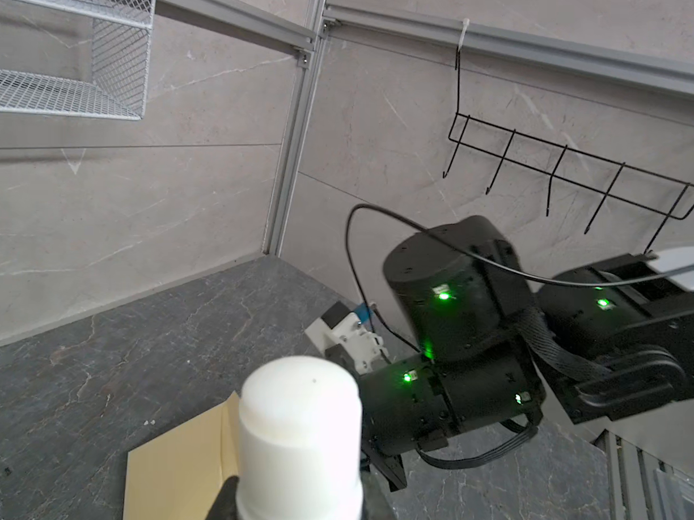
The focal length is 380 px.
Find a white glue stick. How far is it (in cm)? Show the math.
Position in the image: (292, 490)
Edge pixels: (236, 499), (362, 499)
Apparent span = 362 - 236 = 126 px
Real span: about 2.3 cm
Depth = focal length * real span / apparent span = 380 * 2.3 / 126 = 6.9 cm
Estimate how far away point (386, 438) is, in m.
0.254
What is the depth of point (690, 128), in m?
0.490
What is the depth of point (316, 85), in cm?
78.0
